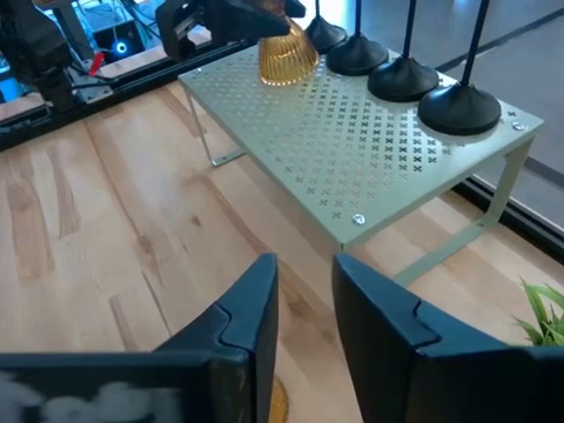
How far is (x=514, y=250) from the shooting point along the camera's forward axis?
39.8cm

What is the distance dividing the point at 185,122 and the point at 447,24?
2.60 metres

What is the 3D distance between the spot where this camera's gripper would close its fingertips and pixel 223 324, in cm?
4.7

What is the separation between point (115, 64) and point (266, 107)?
576mm

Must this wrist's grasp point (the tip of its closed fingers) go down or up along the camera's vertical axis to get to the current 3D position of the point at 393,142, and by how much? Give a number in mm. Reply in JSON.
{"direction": "up", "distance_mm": 77}

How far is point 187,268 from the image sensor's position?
43.2 cm

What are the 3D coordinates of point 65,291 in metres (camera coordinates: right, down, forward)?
(-0.247, 0.091, 0.427)

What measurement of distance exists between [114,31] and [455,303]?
2.34 metres

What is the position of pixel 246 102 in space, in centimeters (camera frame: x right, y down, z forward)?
(-3.7, -11.3, 39.6)

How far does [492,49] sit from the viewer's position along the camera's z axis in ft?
7.53

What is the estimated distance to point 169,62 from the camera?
75.7 cm

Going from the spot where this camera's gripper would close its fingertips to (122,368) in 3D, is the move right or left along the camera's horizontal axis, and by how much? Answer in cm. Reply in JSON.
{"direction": "left", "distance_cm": 2.2}

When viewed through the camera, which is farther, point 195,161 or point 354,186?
point 195,161

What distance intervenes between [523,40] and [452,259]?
2549 mm

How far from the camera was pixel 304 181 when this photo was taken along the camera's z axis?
307 millimetres

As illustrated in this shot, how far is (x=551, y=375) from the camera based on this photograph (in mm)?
36

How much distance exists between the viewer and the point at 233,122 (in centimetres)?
37.4

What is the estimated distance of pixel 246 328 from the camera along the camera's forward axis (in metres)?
0.06

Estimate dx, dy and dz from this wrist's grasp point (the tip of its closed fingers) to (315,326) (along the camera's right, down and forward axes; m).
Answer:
(0.024, 0.092, 0.259)

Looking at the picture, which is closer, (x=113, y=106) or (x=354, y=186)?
(x=354, y=186)

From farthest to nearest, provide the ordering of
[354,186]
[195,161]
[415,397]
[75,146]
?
1. [75,146]
2. [195,161]
3. [354,186]
4. [415,397]

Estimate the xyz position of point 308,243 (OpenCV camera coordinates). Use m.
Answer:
(0.030, 0.037, 0.436)

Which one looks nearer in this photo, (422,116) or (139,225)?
(422,116)

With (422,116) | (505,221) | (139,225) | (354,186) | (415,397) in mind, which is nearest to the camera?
(415,397)

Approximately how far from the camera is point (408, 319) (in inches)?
2.70

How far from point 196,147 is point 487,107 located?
39.9 cm

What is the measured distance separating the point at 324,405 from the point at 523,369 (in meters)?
0.32
